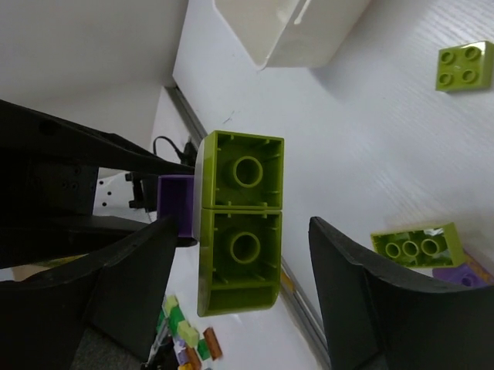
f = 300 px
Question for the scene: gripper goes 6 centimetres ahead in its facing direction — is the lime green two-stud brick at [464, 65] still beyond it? Yes
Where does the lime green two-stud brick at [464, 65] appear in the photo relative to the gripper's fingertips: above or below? Above
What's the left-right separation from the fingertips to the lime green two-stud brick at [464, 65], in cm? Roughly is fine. Right 16 centimetres
